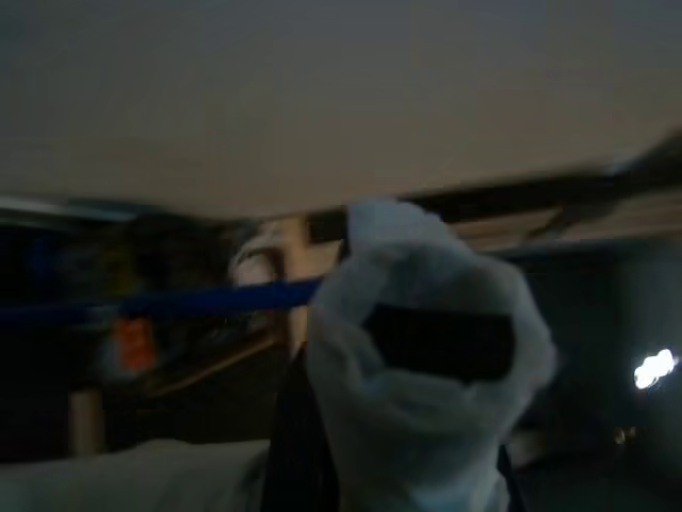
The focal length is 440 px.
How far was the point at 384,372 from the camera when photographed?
7.3cm

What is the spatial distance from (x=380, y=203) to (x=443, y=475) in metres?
0.061

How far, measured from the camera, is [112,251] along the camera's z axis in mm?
758

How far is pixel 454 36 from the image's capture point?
13.66 inches

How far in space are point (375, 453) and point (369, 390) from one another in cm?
1.0

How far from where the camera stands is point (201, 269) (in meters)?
0.852

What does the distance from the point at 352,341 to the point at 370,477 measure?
0.023 m

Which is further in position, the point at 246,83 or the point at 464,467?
the point at 246,83

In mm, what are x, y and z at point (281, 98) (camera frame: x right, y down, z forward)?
(-61, -149, 413)

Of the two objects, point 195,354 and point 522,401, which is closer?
point 522,401

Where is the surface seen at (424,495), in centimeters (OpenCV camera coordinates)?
(1.3, 4.0, 7.2)

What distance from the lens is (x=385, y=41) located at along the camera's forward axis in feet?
1.125

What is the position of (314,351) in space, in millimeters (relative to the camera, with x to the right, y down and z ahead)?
(-6, 18, 78)

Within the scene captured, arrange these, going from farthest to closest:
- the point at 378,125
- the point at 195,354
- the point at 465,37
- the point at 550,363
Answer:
the point at 195,354
the point at 378,125
the point at 465,37
the point at 550,363

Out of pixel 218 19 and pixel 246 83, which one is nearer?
pixel 218 19

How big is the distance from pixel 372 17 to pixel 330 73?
0.075 metres

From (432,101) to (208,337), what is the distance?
26.94 inches

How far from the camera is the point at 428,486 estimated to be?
0.071 meters

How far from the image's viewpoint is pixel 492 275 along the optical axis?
73 mm

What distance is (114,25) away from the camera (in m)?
0.288

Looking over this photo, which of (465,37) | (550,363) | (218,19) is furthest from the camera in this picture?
(465,37)

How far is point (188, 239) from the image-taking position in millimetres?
824
